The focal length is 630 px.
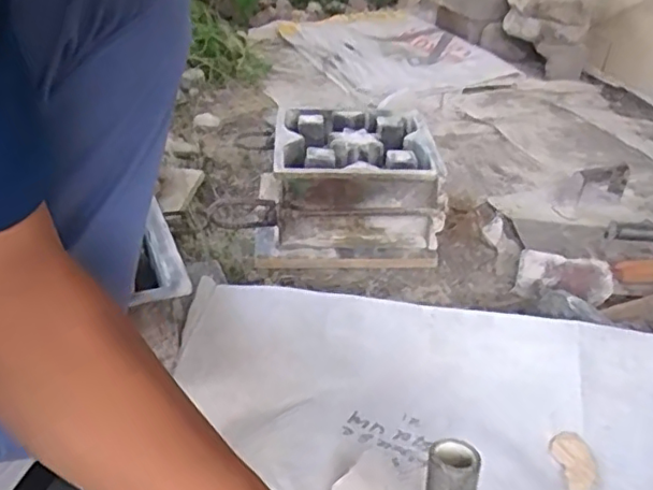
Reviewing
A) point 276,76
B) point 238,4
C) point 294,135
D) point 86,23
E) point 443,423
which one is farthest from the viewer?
point 238,4

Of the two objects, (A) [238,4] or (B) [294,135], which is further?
(A) [238,4]

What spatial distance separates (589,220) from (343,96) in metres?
0.62

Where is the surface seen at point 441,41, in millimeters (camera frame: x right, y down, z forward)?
(295, -520, 1614)

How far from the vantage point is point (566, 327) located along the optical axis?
0.70m

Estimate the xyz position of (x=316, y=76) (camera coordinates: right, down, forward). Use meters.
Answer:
(-0.024, -0.391, 1.469)

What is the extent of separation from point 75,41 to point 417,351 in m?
0.47

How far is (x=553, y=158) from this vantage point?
1196mm

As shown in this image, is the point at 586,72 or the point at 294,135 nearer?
the point at 294,135

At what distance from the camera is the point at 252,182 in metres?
1.08

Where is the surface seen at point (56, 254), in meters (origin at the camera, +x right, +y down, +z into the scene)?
(-0.158, 0.005, 0.369)

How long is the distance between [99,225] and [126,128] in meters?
0.08

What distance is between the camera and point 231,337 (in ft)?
2.27

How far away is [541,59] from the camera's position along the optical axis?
58.67 inches

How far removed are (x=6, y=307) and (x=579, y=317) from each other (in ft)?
1.92

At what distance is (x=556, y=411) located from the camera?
26.21 inches

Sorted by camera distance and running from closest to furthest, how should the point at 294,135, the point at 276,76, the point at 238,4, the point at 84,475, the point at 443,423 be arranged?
1. the point at 84,475
2. the point at 443,423
3. the point at 294,135
4. the point at 276,76
5. the point at 238,4

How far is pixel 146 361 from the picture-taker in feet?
1.23

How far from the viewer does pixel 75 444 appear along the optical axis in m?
0.34

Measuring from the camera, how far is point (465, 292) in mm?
836

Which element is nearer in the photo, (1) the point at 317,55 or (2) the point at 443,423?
(2) the point at 443,423

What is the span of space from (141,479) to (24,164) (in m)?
0.18

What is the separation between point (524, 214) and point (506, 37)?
0.78 m
